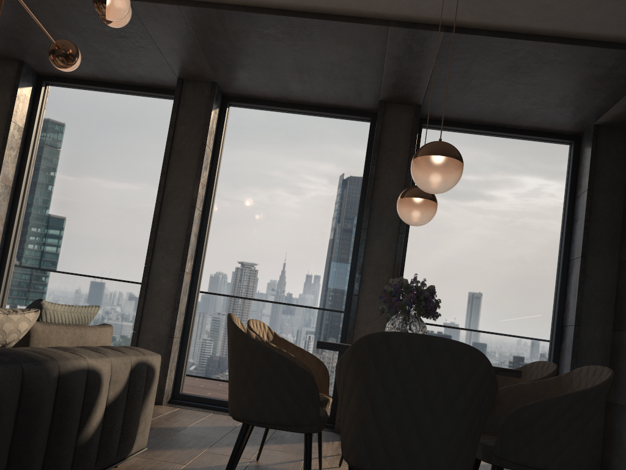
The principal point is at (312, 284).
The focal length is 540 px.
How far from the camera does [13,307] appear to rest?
5.26 metres

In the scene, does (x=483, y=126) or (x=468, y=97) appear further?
(x=483, y=126)

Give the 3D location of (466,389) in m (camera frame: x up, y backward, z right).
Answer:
(-0.31, -1.60, 0.46)

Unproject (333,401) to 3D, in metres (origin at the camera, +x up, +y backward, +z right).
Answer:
(-1.07, -4.94, 0.19)

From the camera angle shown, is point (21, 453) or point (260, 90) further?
point (260, 90)

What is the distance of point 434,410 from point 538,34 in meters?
3.21

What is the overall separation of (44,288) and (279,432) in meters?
2.78

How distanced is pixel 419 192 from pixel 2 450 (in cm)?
237

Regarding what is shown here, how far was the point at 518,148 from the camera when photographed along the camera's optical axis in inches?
202

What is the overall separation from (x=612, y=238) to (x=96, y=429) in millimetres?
4431

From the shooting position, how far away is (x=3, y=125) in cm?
518

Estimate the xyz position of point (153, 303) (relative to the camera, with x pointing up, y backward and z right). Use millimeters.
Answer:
(-170, -4905, -1447)

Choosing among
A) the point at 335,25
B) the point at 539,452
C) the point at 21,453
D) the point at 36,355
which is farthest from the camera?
the point at 335,25

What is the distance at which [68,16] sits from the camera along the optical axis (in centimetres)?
427

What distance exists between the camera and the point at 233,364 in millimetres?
2285

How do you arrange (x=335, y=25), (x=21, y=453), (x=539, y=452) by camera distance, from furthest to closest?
(x=335, y=25) → (x=539, y=452) → (x=21, y=453)

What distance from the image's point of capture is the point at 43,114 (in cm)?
546

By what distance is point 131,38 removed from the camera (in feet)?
14.7

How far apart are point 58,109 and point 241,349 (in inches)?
174

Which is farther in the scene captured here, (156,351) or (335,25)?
(156,351)

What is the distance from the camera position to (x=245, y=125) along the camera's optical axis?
209 inches

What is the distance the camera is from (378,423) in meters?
1.64

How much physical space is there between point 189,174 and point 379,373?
12.7 ft
